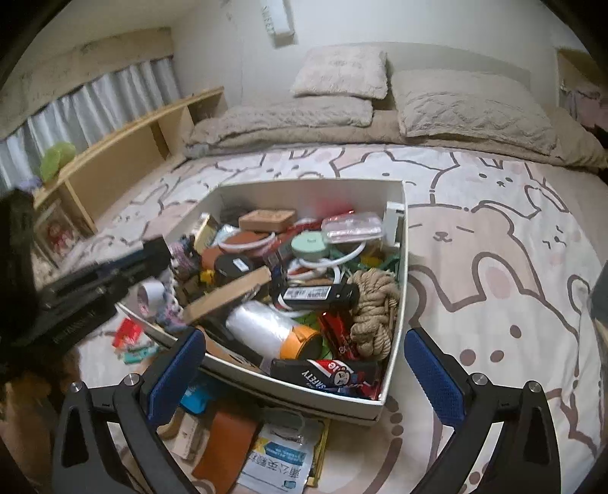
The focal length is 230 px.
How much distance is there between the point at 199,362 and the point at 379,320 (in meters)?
0.128

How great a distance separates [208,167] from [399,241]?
793 mm

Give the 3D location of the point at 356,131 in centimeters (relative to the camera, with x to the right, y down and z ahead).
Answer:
(16.8, -43.8, 69.1)

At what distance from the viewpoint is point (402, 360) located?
22.2 cm

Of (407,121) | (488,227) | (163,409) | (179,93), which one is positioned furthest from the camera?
(179,93)

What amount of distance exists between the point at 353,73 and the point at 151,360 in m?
1.048

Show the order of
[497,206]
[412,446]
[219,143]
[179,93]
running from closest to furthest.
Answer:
[412,446] < [497,206] < [219,143] < [179,93]

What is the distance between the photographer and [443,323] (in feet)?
0.779

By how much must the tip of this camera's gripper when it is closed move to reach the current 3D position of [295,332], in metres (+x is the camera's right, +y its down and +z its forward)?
(-0.009, 0.018, 0.046)

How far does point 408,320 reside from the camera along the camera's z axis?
25.4 cm

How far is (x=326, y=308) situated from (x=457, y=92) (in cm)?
89.1

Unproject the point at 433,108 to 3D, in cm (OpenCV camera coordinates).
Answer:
(42.1, -50.5, 57.1)

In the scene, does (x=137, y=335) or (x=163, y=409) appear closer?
(x=163, y=409)

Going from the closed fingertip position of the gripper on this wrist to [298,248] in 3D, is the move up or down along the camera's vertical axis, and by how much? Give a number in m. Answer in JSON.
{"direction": "up", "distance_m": 0.051}

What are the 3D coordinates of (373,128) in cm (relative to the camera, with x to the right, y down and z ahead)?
(22.5, -44.6, 67.6)

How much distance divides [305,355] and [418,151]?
638 millimetres

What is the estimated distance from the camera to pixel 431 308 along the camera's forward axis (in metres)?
0.256

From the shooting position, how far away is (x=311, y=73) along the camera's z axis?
28.66 inches

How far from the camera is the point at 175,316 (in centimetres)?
22.3

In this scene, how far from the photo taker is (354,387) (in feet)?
0.528

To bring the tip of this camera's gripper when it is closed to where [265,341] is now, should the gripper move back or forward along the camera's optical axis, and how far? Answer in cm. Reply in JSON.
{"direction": "forward", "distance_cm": 5.4}

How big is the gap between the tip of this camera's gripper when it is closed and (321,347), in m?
0.074

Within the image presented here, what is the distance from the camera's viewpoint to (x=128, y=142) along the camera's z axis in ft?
2.651

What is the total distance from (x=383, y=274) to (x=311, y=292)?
0.064m

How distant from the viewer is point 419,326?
0.800 feet

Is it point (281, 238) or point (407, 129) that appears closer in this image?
point (281, 238)

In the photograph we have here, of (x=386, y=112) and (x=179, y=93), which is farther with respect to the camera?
(x=179, y=93)
